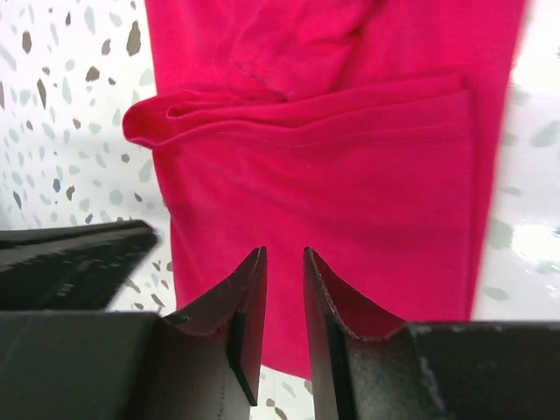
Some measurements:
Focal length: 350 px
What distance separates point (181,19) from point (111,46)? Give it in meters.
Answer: Around 0.08 meters, point to point.
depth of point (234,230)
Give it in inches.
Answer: About 10 inches.
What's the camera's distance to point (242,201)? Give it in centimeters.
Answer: The depth is 24 centimeters.
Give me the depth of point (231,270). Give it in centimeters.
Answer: I'd say 27 centimeters.
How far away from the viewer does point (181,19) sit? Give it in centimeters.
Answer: Point (181,19) sits about 23 centimeters away.
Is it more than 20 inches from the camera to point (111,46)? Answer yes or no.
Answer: no
